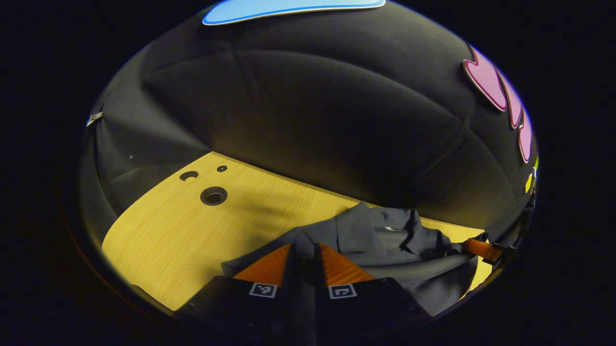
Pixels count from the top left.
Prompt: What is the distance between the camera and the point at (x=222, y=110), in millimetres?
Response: Maybe 218 mm.

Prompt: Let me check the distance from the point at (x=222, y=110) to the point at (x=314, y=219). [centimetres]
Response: It's about 27.3 cm.

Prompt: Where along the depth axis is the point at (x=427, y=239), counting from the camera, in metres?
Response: Somewhere near 0.221 m.

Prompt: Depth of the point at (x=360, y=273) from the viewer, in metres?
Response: I'd estimate 0.078 m.

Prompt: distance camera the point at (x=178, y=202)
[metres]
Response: About 0.216 m.

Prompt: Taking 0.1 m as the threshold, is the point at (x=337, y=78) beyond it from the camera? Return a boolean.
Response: true

